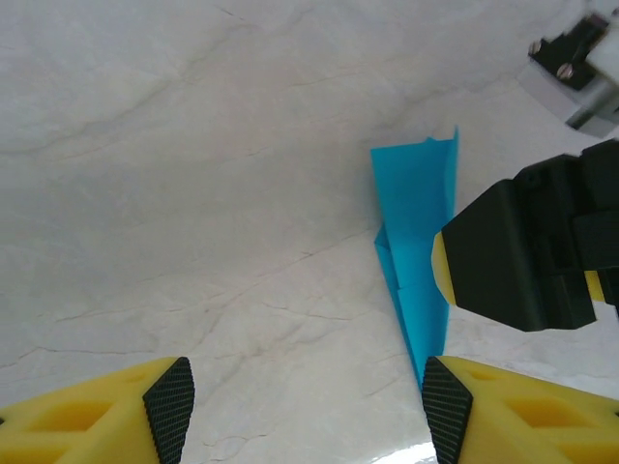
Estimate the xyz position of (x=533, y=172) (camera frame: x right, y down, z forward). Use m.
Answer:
(0.087, -0.023, 0.143)

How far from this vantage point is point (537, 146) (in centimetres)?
32.9

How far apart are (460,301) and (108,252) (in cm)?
19.8

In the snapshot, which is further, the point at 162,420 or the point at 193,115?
the point at 193,115

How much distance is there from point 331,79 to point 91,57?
0.554 ft

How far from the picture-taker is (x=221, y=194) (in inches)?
9.93

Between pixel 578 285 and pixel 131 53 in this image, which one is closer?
pixel 578 285

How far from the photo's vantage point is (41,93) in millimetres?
239

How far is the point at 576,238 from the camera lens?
0.13 meters

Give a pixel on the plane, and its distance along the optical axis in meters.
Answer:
(416, 233), 0.275 meters

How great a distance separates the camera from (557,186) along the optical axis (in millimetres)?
137

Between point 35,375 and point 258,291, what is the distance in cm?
13.0

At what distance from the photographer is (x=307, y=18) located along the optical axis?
30.0cm

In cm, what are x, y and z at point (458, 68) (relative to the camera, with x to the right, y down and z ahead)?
(13.4, -14.3, 32.7)

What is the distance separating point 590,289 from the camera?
5.61 inches

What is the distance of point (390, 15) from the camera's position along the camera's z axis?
32.1 centimetres

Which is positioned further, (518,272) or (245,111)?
(245,111)

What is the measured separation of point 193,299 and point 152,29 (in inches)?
7.58
